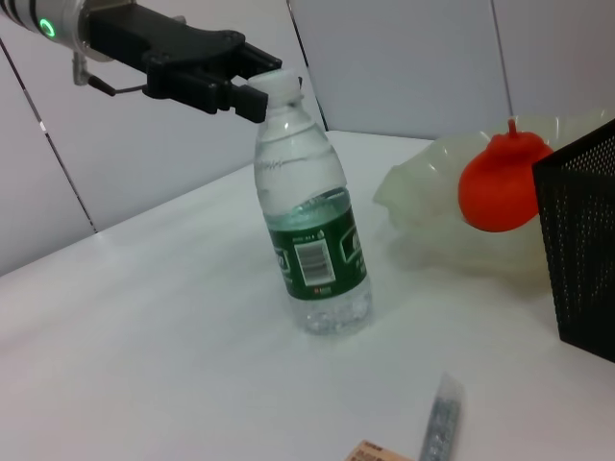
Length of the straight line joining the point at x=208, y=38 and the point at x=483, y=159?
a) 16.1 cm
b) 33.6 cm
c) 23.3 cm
c
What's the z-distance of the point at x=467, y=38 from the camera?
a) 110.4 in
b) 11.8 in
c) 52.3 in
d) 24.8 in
d
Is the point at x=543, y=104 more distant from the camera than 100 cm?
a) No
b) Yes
a
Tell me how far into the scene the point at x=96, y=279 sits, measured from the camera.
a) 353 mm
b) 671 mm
b
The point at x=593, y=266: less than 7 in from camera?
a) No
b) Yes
a
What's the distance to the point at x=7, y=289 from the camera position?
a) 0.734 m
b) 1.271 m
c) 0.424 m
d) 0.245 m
a
